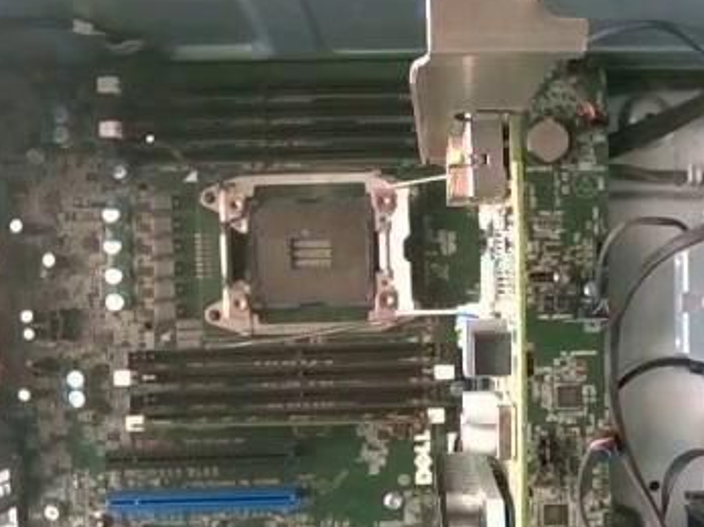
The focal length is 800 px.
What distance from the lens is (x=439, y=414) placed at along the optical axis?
0.359 m

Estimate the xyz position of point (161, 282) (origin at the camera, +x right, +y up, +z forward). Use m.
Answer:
(-0.089, -0.010, 0.390)

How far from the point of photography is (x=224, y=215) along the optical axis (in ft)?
1.280

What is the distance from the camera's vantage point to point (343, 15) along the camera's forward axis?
0.340 meters

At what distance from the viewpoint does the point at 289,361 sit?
385 mm

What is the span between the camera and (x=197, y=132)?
1.298ft

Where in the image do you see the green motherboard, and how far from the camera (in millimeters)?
(307, 422), 383 millimeters

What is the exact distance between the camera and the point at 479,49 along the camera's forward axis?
0.439 ft

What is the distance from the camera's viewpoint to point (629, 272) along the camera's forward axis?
1.255 feet

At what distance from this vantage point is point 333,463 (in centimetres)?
38.3

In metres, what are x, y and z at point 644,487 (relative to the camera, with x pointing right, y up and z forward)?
(0.135, -0.103, 0.349)

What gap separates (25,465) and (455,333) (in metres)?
0.217

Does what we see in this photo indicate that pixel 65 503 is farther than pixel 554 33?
Yes

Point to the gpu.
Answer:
(485, 467)

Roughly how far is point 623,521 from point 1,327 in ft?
1.025

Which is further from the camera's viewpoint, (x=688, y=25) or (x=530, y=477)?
(x=530, y=477)

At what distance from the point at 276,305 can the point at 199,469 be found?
0.088 metres

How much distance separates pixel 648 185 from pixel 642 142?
0.070 feet

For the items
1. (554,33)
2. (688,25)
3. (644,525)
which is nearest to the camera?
(554,33)
